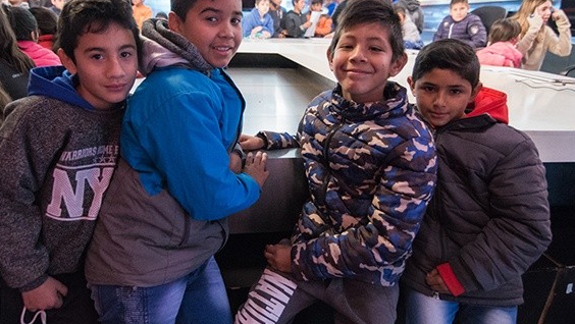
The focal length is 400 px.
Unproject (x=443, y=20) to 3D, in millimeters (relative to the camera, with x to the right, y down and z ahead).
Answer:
(1664, -1517, 4403)

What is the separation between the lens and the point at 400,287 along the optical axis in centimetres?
119

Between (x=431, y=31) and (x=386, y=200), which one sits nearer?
(x=386, y=200)

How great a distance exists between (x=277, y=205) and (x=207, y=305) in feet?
1.08

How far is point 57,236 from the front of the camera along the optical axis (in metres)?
0.84

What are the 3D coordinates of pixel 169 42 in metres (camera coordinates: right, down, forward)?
(-0.24, -0.25, 0.81)

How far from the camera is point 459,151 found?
1018mm

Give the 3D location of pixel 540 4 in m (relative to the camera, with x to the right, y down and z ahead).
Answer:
(2.09, -1.31, 3.47)

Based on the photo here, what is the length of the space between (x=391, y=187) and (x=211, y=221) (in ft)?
1.37

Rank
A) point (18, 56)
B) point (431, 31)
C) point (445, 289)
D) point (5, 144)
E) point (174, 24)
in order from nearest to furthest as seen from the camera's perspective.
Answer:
1. point (5, 144)
2. point (174, 24)
3. point (445, 289)
4. point (18, 56)
5. point (431, 31)

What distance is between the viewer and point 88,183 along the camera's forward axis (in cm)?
83

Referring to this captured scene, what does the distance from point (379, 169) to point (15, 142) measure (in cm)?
77

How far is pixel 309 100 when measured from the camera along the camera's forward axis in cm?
212

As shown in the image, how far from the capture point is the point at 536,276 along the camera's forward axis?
4.49ft

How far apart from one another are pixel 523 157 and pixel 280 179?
0.58 m

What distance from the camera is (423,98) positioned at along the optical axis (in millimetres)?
1072

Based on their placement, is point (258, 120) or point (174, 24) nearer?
point (174, 24)

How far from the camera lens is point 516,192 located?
97cm

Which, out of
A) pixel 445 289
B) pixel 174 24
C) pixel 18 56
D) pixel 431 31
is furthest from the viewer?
pixel 431 31

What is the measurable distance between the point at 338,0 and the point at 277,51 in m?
4.73

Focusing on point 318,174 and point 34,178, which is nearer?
point 34,178

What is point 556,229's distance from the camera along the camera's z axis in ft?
5.20

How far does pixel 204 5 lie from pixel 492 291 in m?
1.00
